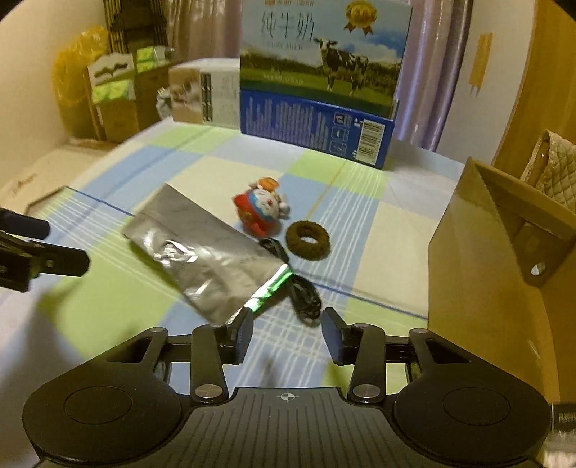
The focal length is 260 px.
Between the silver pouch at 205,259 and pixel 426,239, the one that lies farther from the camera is pixel 426,239.
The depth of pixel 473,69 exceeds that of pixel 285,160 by 19.5 centimeters.
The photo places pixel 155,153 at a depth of 42.0 centimeters.
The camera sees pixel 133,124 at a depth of 94.1 centimeters.
